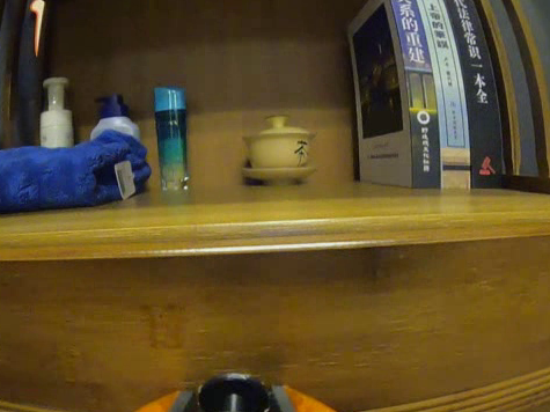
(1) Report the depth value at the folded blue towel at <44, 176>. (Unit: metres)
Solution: Depth: 0.272 m.
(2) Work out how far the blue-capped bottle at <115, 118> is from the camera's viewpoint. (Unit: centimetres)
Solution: 46.9 cm or so.
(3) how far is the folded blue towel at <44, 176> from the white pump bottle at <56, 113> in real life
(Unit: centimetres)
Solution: I'd say 26.4 cm.
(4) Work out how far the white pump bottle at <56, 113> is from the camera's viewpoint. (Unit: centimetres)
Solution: Roughly 46.9 cm.
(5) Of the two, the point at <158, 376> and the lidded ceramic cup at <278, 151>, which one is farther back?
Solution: The lidded ceramic cup at <278, 151> is further.
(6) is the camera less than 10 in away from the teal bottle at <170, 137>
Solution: No.
